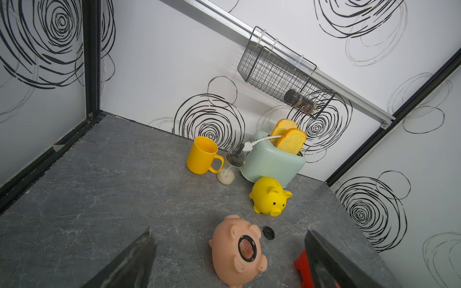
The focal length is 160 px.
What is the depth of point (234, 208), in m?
0.505
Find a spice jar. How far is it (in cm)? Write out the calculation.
Location: (300, 101)
Edges: (285, 93), (313, 111)
Apparent span = sqrt((313 - 285)^2 + (111 - 93)^2) = 33 px
Physical span: about 10.7 cm
Depth = focal length * physical span / apparent span = 160 * 10.7 / 33 = 51.9 cm
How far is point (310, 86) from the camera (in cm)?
63.4
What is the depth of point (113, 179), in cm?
40.6
